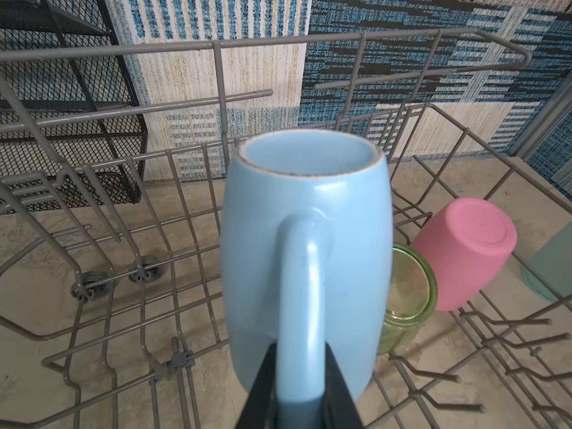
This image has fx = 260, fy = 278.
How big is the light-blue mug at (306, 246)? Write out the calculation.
Real size ≈ 9.4 cm
Opposite edges: (306, 129), (306, 402)
Apparent size = 402 − 129 = 273 px
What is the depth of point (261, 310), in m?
0.090
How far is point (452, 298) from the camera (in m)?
0.256
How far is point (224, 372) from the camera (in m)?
0.261
